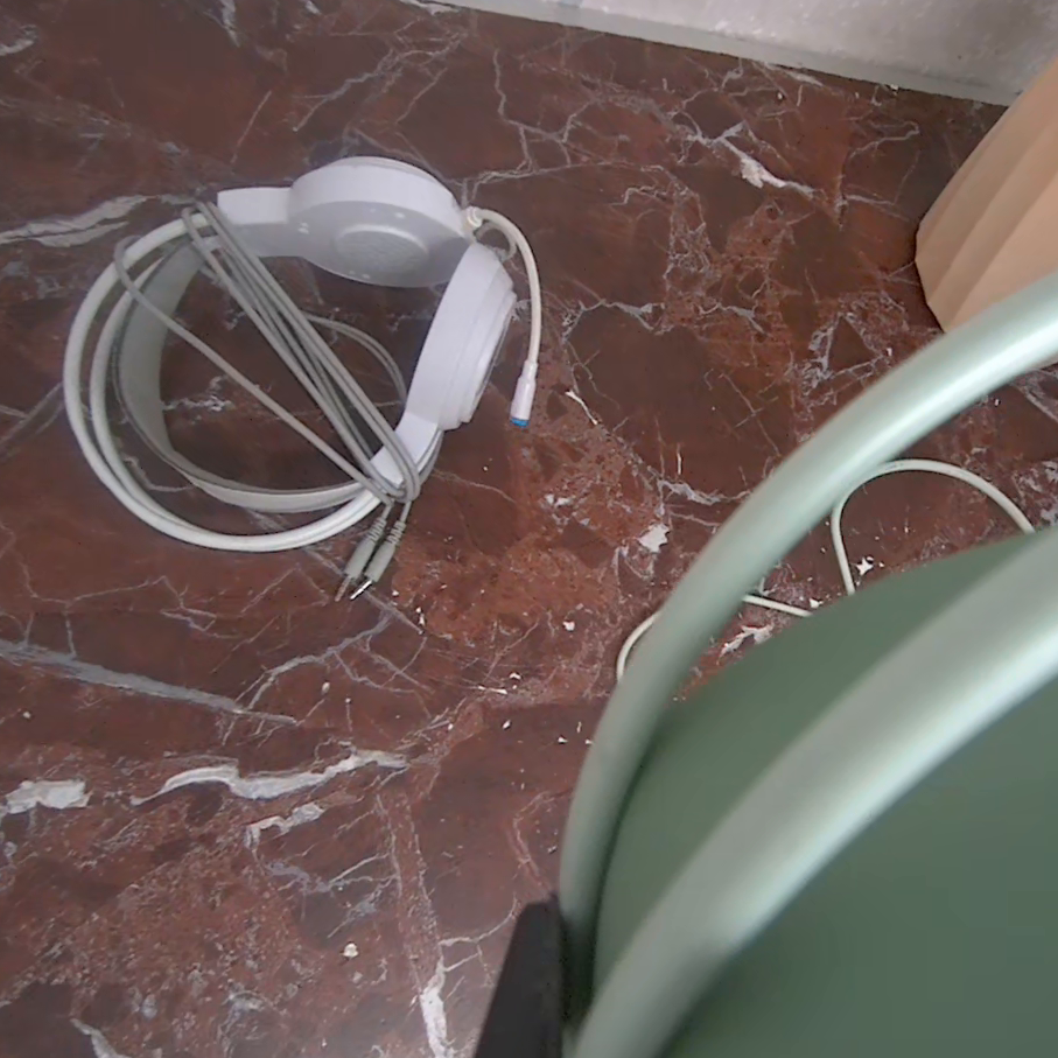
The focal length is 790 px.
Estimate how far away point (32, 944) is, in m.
0.35
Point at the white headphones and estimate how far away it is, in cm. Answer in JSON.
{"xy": [366, 218], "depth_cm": 39.9}
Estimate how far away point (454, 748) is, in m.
0.42
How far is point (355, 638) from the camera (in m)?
0.42
